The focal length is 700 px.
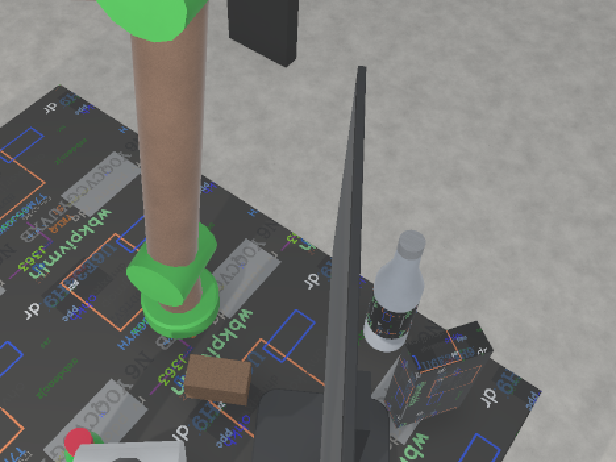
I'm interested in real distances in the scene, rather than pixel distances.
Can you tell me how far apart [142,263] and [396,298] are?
0.31m

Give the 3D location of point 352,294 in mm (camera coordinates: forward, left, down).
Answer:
(526, -33, 47)

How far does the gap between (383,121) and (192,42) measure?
169.8 centimetres

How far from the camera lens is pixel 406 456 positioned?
89.4cm

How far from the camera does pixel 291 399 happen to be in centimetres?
91.6

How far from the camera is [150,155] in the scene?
66.4cm

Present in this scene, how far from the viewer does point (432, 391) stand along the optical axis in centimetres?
83.5

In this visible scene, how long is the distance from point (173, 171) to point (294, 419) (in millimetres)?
390

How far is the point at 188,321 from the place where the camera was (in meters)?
0.94

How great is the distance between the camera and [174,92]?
58.3cm

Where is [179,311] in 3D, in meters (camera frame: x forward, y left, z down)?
(0.945, 0.175, 0.109)

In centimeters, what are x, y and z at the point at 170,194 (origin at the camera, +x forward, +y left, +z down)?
(71.2, 14.2, -3.8)

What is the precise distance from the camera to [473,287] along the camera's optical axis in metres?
1.88

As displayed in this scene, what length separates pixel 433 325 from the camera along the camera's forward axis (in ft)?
3.27

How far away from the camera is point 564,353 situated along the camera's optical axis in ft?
5.84

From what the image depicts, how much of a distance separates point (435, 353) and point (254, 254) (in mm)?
360
